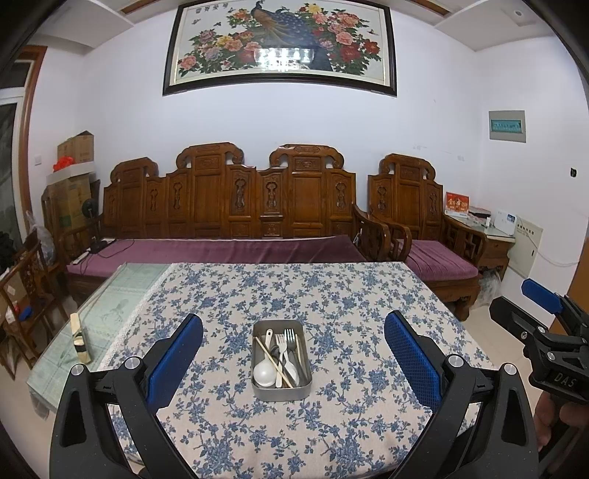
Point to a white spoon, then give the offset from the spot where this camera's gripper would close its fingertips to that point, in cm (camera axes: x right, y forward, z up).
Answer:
(266, 373), offset (-5.9, 30.3, -22.8)

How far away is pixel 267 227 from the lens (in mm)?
1560

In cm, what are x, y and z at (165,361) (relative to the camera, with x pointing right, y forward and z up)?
(-5.1, 7.2, -4.4)

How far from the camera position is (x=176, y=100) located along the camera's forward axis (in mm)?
1277

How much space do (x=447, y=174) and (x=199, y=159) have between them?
2003mm

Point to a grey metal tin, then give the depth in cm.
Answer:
(282, 390), 37.1 cm

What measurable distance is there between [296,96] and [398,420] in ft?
5.832

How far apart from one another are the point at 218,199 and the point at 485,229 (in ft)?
6.948

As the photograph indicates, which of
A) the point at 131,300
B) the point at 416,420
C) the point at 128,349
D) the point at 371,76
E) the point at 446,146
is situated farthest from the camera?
the point at 446,146

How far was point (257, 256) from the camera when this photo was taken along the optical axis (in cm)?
126.5

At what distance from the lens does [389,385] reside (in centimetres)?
41.5

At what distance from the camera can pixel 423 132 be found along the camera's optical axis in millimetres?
1440

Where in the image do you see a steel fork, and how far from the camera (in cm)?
(292, 341), 55.2 cm

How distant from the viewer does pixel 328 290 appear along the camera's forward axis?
78.8 cm

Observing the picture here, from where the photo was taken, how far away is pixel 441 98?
4.309 feet

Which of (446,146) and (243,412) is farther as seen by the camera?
(446,146)

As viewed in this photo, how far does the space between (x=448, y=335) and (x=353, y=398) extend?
382 mm

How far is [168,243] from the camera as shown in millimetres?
1429

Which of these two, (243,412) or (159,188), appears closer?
(243,412)

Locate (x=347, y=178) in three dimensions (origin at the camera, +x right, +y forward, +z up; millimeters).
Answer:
(385, 1539, 516)
